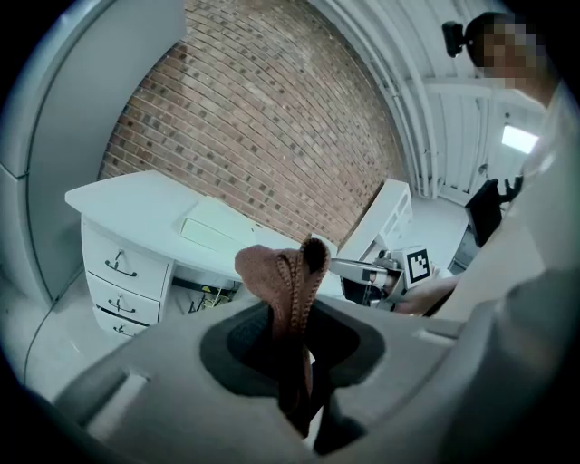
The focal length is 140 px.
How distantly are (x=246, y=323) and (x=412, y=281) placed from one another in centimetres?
26.2

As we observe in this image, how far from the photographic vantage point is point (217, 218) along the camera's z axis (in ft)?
1.431

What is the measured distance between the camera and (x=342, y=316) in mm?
69

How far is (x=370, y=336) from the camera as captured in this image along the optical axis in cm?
4.9

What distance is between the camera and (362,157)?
1.140 metres

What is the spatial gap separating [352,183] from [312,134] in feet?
2.043

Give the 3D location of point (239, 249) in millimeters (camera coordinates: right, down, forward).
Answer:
(-153, 61, 411)

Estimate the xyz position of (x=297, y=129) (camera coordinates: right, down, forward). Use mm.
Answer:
(61, -690, 807)

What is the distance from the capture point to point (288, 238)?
43.90 inches

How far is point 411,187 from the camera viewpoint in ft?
6.148

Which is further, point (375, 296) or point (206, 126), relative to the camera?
point (206, 126)

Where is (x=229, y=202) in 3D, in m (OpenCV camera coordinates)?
(-0.387, -0.181, 0.846)

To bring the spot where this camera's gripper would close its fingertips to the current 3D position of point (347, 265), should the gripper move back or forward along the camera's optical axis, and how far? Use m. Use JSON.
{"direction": "forward", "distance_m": 0.105}

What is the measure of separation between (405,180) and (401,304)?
238.2cm

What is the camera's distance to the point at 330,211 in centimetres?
126.0

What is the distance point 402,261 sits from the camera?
188 millimetres

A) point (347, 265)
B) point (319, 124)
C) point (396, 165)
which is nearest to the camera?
point (347, 265)

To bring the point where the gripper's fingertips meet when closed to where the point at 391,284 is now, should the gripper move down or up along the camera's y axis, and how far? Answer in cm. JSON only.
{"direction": "down", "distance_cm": 4.0}

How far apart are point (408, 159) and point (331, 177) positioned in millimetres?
1560

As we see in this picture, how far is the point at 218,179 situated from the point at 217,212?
15.48 inches

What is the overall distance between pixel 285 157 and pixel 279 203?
1.087 ft

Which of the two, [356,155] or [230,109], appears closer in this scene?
[230,109]

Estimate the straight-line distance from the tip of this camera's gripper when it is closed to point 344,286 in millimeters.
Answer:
203

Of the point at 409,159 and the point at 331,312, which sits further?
the point at 409,159

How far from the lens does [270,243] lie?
29.86 inches

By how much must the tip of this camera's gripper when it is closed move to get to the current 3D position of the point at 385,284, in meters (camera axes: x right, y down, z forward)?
(0.161, 0.041, 0.090)

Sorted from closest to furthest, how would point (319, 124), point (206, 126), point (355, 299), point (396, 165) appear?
point (355, 299)
point (206, 126)
point (319, 124)
point (396, 165)
